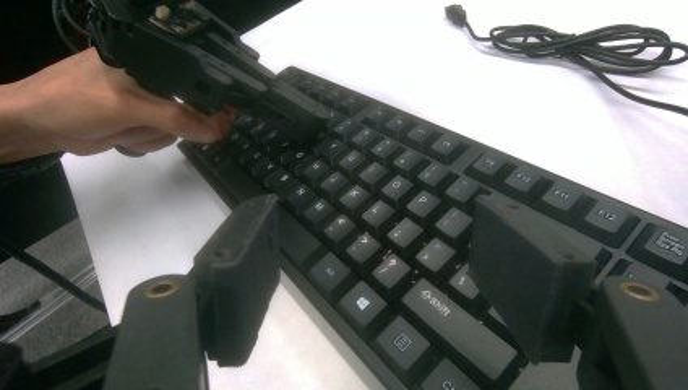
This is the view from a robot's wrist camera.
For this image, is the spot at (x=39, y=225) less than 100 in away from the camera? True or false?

True.

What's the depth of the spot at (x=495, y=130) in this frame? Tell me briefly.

Approximately 9 in.

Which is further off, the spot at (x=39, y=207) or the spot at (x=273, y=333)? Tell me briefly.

The spot at (x=39, y=207) is further away.

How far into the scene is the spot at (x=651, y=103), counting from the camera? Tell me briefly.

8 in or so.

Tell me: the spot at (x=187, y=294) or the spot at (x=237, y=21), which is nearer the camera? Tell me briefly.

The spot at (x=187, y=294) sits closer.

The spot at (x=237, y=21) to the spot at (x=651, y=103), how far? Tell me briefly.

Roughly 21 in.

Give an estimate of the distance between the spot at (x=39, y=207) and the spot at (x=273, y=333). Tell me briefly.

Looks like 52 in.

